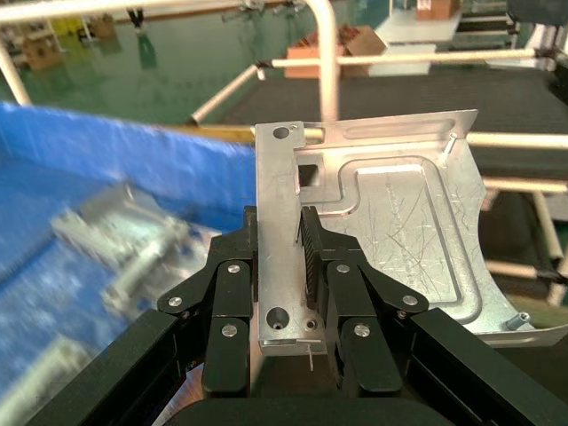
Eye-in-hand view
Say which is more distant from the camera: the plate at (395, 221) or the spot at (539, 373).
The spot at (539, 373).
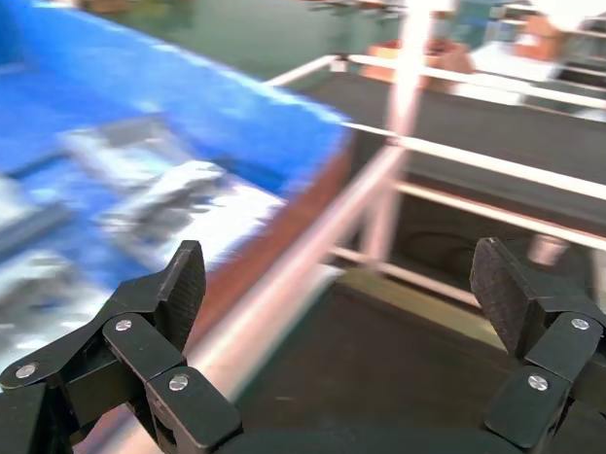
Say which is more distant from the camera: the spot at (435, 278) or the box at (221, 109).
The spot at (435, 278).
